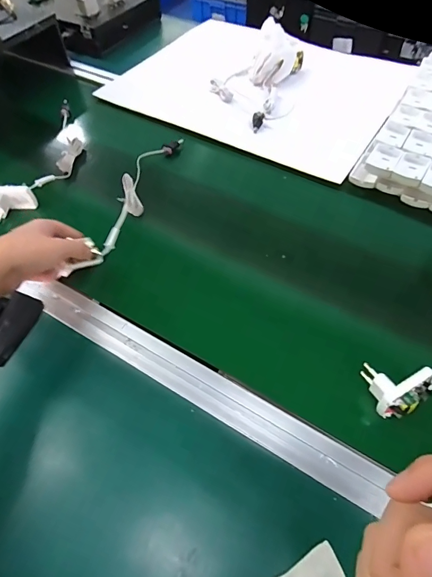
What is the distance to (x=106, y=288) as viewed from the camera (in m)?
0.502

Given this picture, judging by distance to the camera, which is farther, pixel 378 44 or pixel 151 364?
pixel 378 44

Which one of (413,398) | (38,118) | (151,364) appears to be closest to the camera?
(413,398)

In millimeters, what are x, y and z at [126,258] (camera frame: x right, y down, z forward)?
(-120, -40, 514)

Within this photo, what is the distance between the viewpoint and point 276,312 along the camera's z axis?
1.768 ft

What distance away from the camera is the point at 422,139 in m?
0.602

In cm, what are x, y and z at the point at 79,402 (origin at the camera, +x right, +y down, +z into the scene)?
(-16.3, 13.6, 45.8)

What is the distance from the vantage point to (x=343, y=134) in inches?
24.72

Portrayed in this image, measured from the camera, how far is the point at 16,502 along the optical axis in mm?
399

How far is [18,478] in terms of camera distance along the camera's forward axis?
15.94 inches

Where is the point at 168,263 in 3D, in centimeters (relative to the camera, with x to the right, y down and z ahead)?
(-6.4, -3.3, 51.8)

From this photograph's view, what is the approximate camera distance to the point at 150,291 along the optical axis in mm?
510

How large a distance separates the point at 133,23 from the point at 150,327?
78.2 cm

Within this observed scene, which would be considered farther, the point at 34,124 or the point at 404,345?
the point at 34,124

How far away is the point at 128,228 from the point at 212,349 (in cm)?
20.4

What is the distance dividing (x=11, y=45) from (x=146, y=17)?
0.353 meters

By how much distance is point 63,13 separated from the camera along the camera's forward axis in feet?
3.128

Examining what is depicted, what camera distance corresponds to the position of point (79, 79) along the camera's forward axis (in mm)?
839

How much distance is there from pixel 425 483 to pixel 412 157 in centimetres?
52.4

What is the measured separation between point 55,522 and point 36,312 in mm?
229

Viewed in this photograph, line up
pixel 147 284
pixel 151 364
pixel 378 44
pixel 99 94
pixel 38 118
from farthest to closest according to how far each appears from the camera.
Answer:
pixel 378 44 → pixel 38 118 → pixel 99 94 → pixel 147 284 → pixel 151 364

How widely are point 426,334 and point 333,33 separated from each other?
2542 mm

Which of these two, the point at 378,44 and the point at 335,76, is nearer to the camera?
the point at 335,76
